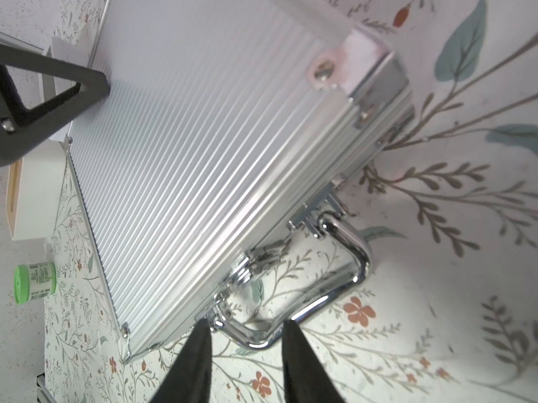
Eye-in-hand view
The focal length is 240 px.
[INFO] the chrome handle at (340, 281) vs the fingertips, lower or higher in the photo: higher
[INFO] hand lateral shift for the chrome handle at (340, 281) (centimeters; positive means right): +5.2
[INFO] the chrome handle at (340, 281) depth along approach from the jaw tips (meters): 0.038
